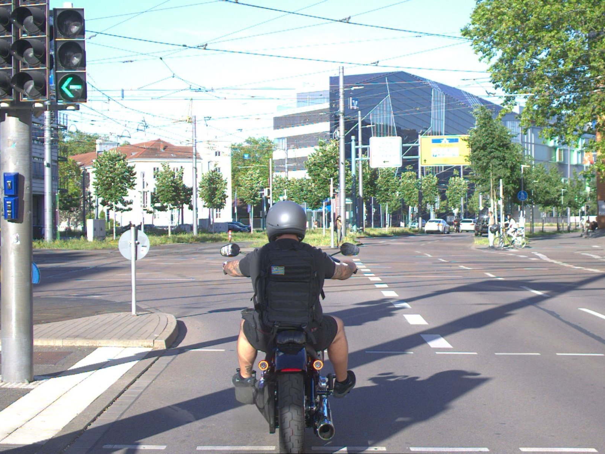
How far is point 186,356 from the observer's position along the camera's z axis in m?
13.7

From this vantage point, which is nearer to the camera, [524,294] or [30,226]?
[30,226]

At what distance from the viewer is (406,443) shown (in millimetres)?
8694

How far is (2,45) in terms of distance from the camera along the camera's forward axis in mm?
10956

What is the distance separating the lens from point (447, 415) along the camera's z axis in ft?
32.3

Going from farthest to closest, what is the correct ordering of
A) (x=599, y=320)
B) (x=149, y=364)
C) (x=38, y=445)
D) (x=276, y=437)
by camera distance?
(x=599, y=320), (x=149, y=364), (x=38, y=445), (x=276, y=437)

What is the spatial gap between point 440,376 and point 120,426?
4.04m

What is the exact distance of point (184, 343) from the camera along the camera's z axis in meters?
14.9

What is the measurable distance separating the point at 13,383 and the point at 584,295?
48.9 ft

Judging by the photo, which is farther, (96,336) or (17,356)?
(96,336)

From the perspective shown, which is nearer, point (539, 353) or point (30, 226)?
point (30, 226)

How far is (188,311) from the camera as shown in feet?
65.2

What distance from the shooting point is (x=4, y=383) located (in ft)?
37.0

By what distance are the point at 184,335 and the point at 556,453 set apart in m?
7.81

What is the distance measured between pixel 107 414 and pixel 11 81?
301 cm

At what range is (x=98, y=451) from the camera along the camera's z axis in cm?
827

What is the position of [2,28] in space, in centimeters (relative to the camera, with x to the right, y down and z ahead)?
(-253, -166, 1095)

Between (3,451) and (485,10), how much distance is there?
56187 millimetres

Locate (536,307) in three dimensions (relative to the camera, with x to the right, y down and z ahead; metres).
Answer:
(3.80, 1.29, 20.98)

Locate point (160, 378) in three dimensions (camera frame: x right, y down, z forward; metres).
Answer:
(-1.30, 1.38, 11.94)

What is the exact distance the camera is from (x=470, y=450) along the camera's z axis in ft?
27.7

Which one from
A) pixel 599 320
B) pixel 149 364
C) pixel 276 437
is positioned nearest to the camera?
pixel 276 437

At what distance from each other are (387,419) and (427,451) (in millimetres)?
1285
